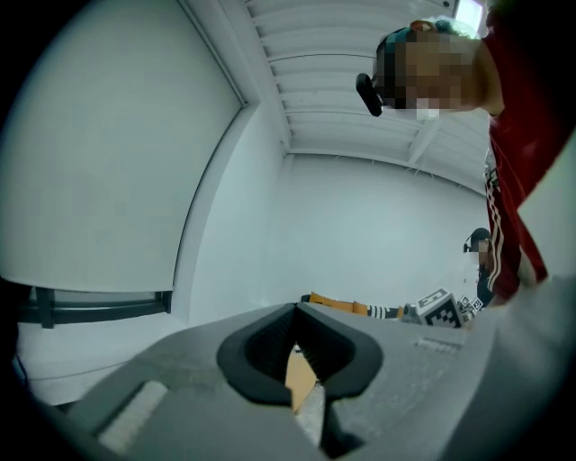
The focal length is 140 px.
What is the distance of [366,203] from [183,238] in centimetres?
195.1

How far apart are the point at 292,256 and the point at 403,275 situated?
54.82 inches

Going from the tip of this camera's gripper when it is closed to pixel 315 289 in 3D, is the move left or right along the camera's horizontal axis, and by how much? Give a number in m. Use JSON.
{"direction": "right", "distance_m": 0.296}

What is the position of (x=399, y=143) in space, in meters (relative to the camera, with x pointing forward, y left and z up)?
(1.336, -1.471, 1.182)

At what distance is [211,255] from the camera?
906mm

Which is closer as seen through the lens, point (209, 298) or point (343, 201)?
point (209, 298)

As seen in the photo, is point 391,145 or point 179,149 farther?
point 391,145

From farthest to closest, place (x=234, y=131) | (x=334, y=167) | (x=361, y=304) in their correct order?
1. (x=334, y=167)
2. (x=361, y=304)
3. (x=234, y=131)

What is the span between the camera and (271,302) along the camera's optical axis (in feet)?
5.102

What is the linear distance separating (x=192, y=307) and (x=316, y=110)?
2.270m

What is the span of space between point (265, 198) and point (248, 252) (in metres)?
0.654

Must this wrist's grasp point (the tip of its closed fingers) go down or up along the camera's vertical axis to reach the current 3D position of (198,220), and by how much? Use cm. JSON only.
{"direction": "up", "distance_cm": 13.5}

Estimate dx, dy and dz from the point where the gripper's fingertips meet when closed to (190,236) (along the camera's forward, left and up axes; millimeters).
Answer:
(733, 710, 20)

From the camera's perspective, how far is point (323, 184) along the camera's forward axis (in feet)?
5.746

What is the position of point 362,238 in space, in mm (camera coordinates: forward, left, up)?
(1513, -872, -78)

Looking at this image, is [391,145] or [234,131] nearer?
[234,131]

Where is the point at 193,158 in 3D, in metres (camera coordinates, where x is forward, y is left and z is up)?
(0.801, 0.701, 0.531)

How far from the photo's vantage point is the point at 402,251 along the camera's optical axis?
1375 mm

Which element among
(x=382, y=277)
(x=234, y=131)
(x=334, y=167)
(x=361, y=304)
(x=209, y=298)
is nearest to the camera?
(x=209, y=298)

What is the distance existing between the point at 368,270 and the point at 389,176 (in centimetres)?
133.9

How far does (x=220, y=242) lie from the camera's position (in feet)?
3.252

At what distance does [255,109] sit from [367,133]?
1.391 meters

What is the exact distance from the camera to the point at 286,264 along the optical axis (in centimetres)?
162.6

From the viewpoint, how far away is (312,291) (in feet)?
4.920

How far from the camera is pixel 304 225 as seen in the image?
168.6 cm

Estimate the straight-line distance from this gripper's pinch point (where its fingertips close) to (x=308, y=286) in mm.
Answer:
1545

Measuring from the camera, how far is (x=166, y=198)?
2.251ft
